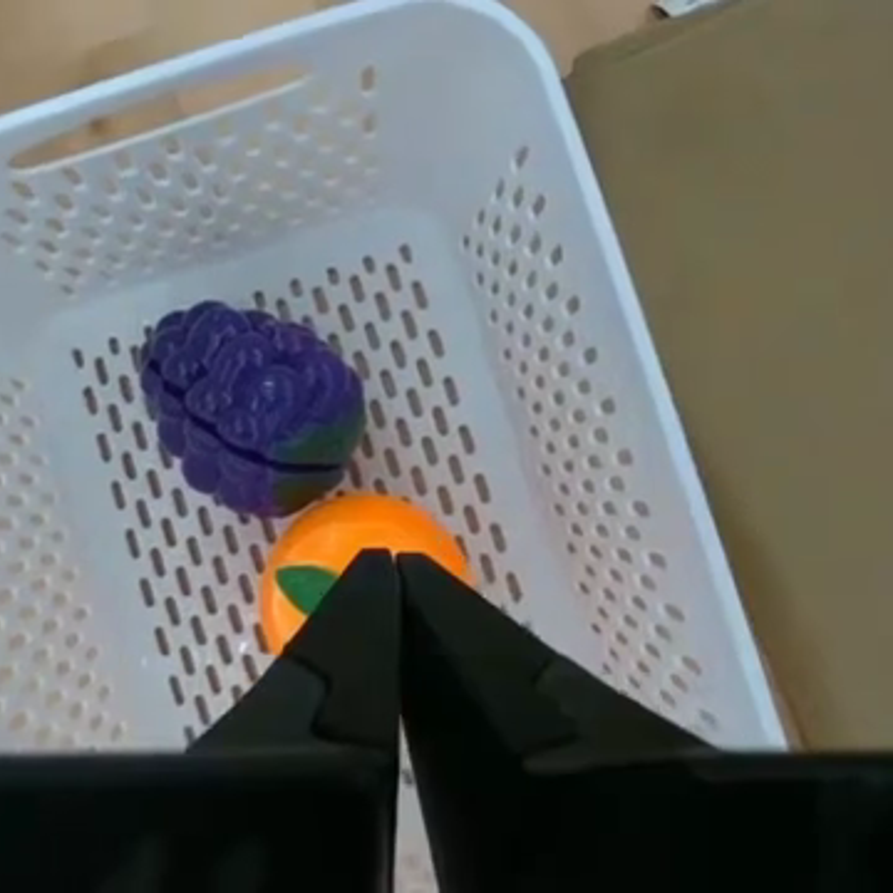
**Turn the image upside down: which of the dark purple lumpy toy or the orange at <358, 522> would now appear lower?**
The dark purple lumpy toy.

**In a coordinate system for this image where y increases upward, would the orange at <358, 522> get a lower y value than the dark purple lumpy toy?**
Yes.

